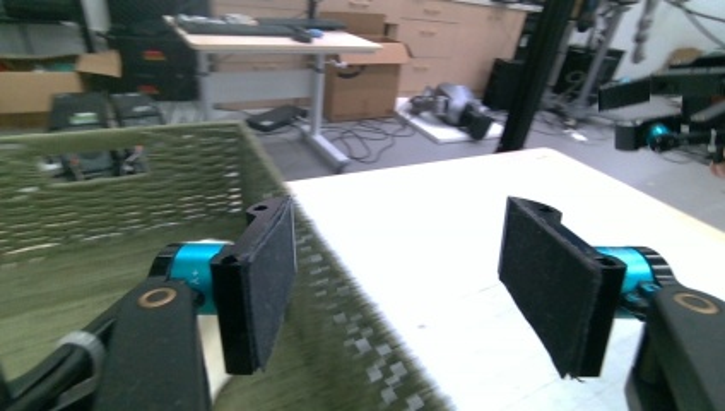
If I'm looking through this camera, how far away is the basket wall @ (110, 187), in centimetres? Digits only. 35.4
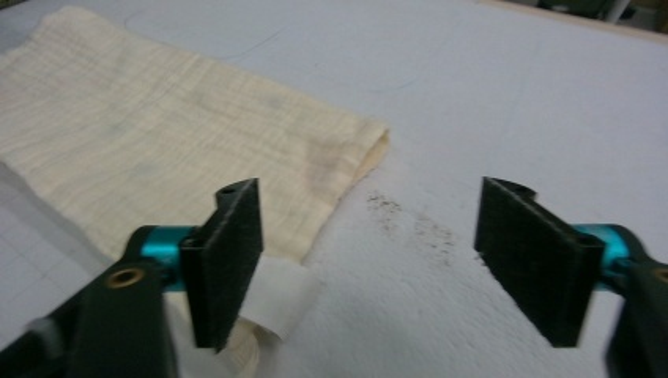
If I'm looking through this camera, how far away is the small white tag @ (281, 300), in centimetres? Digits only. 14.0
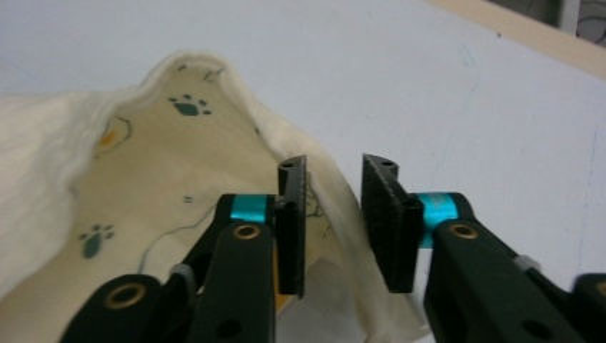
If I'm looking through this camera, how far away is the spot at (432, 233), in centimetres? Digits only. 7.3
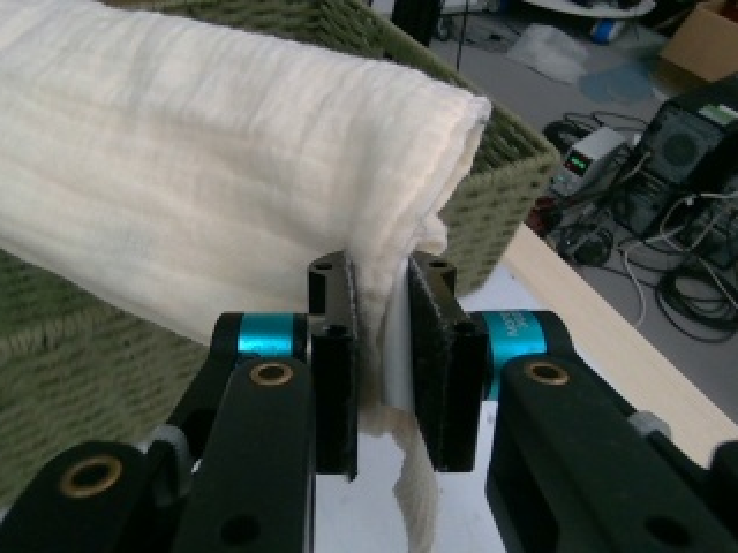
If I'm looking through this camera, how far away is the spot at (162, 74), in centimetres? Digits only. 14.1
